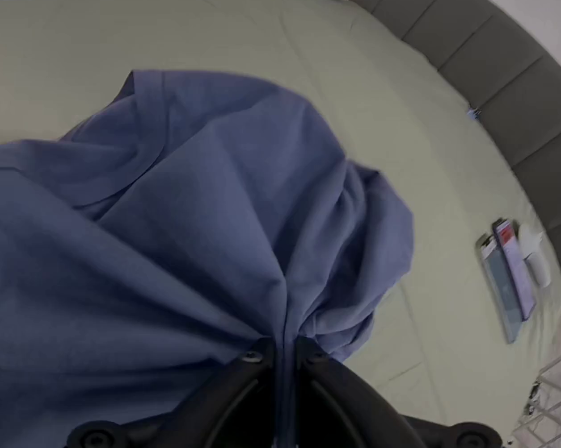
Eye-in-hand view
Of the point at (370, 252) and the point at (466, 337), the one farther from the camera is the point at (466, 337).
The distance between the lens and the point at (408, 105) is 12.6 in.
The point at (461, 156) sits 12.8 in from the camera.
As the crow flies, the point at (466, 337) to the point at (473, 408) is 2.9 in.
The point at (335, 126) appears at a camera distance of 8.7 in.
Looking through the camera, the point at (440, 262) is about 8.0 in away.
Measured from the camera, the point at (473, 408) is 5.8 in away.
